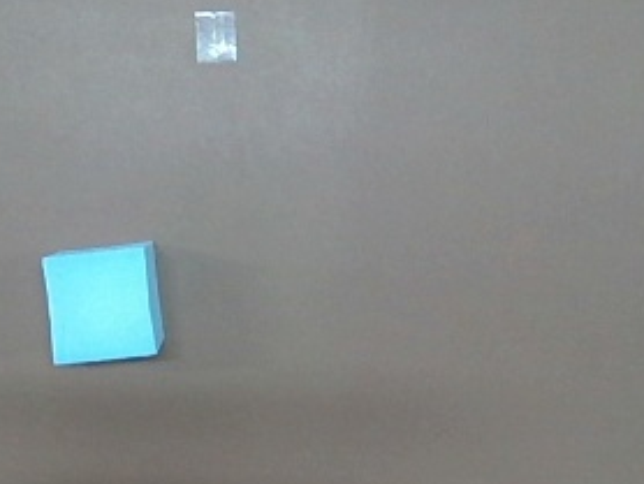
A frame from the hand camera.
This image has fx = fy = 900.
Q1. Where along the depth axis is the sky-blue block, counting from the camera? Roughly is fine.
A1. About 507 mm

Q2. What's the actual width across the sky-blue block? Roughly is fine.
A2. About 62 mm

